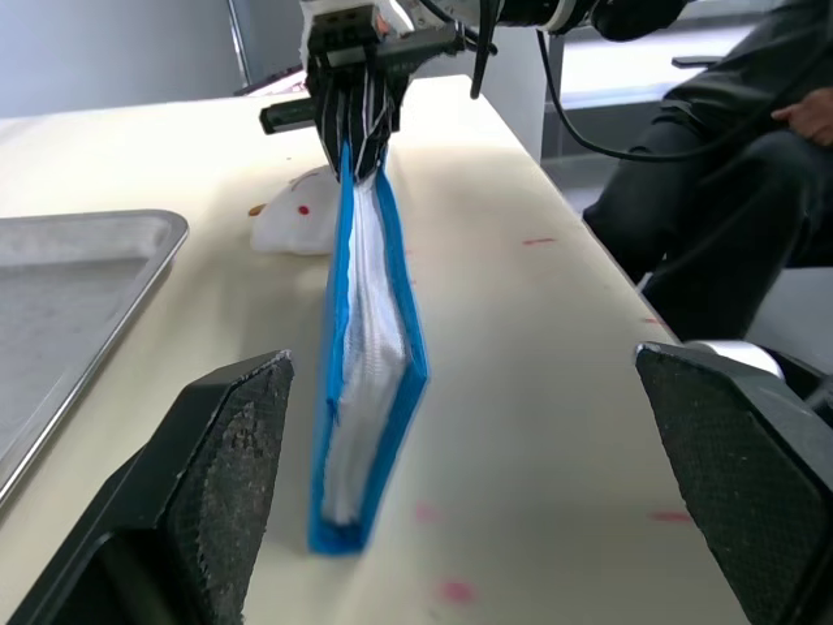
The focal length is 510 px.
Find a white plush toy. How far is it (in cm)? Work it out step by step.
Location: (298, 224)
Edge pixels: (291, 253), (298, 176)
Size in the image = sqrt((298 - 291)^2 + (253 - 176)^2) = 77 px
Actual size ≈ 5.0 cm
Distance from the camera = focal length * actual size / size in the image = 510 * 5.0 / 77 = 33.1 cm
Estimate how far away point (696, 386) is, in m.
0.08
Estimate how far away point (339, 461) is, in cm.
14.6
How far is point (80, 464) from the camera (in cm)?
21.1
